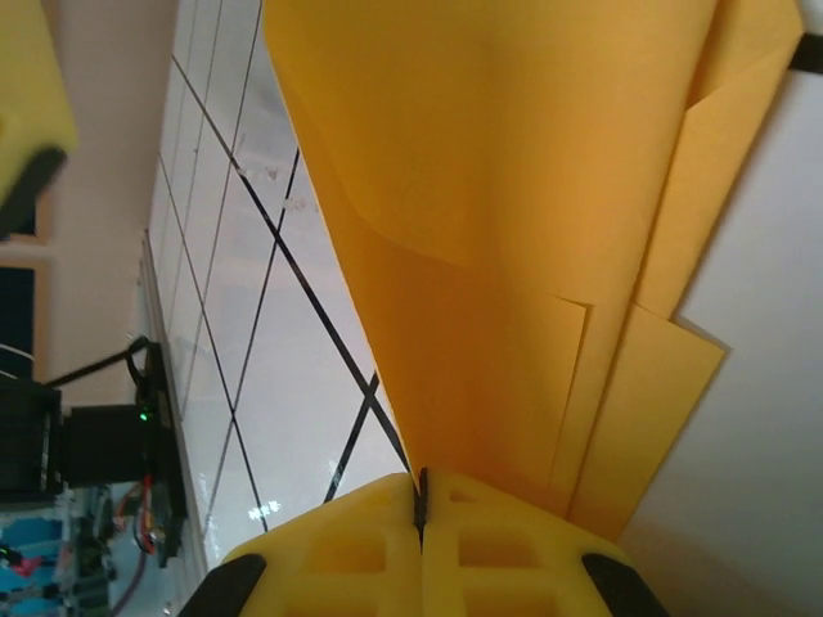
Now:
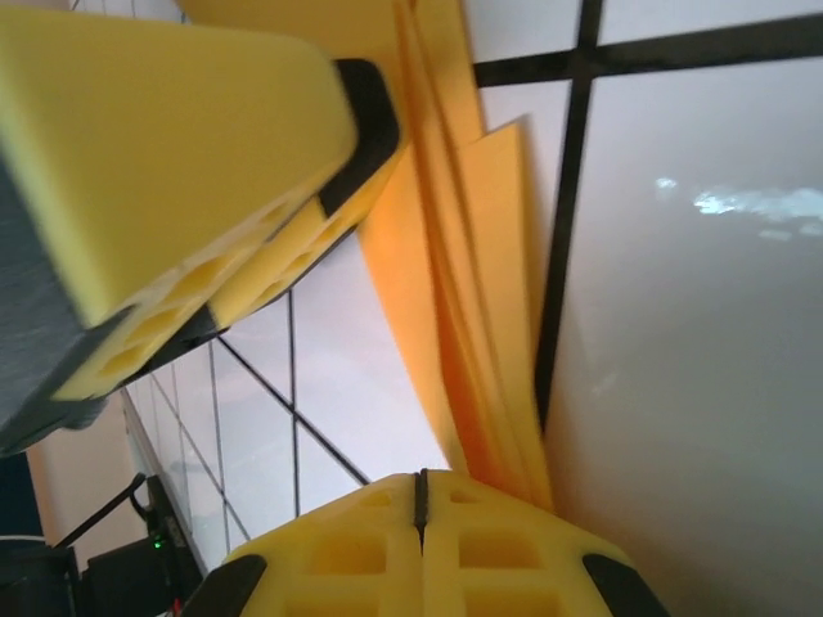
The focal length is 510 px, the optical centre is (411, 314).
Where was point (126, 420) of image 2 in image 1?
[141, 272]
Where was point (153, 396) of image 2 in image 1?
[179, 267]
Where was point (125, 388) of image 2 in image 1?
[148, 240]
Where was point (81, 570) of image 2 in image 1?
[64, 415]
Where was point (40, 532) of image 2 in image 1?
[30, 349]
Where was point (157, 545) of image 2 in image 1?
[143, 417]
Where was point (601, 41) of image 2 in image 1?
out of view
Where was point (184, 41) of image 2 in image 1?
out of view
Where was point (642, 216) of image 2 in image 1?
out of view
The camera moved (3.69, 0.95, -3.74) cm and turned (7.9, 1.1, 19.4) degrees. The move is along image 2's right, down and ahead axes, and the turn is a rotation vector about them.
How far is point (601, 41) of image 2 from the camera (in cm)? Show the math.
Same point in image 1: out of view, so can't triangulate
Estimated depth ≈ 6.6 cm
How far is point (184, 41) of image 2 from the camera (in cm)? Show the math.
Same point in image 1: out of view, so can't triangulate
Estimated depth ≈ 5.7 cm
